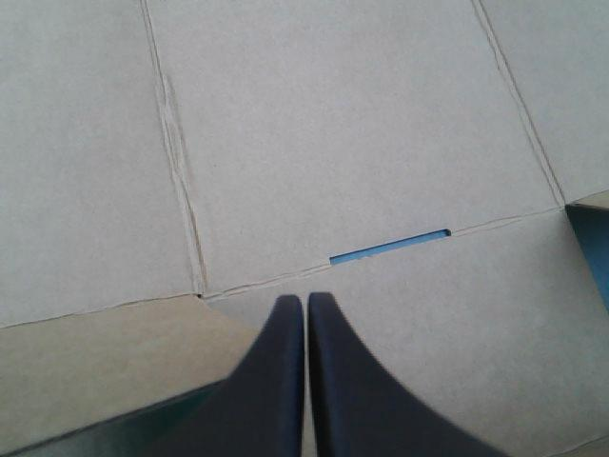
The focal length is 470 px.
49cm: is pixel (535, 248) farther than that from the camera?
Answer:
No
How far into the scene is pixel (465, 237), counting from the camera? I need it in cm. Round it.
Answer:
23
Which sits further from the lens, pixel (451, 83) or pixel (408, 294)?
Answer:
pixel (451, 83)
Compute the depth of pixel (415, 85) in camera coordinates. I need it in cm. Round it.
Answer:
25
does pixel (487, 440) exceed 50cm in distance from the camera
Answer:
No
